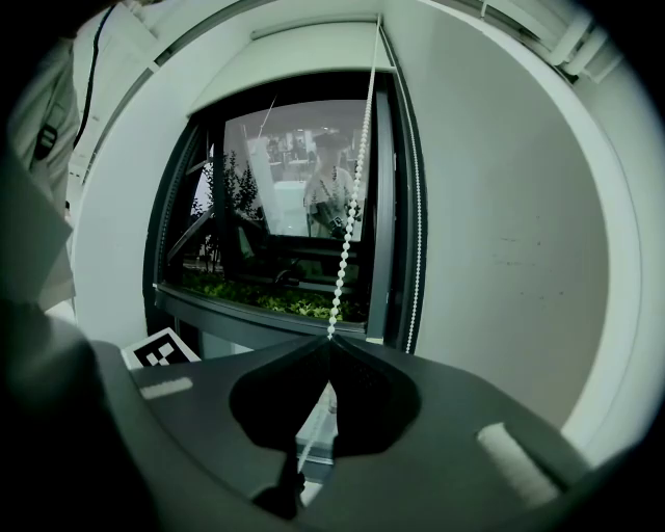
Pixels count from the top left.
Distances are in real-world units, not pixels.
How far would I have to move to get from point column 382, row 186 to point column 418, row 309 in a straight line?
The distance is about 23.4 centimeters.
Please verify whether the lens is less than 40 centimeters from point column 422, row 136.
yes
Does point column 418, row 309 appear closer to the camera than point column 382, row 186 in this picture?
yes
Where along the depth axis is point column 386, row 281, counting from the camera?
It's 27.4 centimeters away.
Which one is more in the foreground, point column 466, row 202 or point column 293, row 274?
Pretty sure it's point column 466, row 202.
Are the camera and point column 467, row 358 separated by more than 27 centimeters?
no
How far is point column 293, row 274 located from point column 386, row 281?
Close to 48.1 centimeters.
Can you estimate how far point column 467, row 358 is from point column 466, row 202?
Just about 16.2 centimeters.
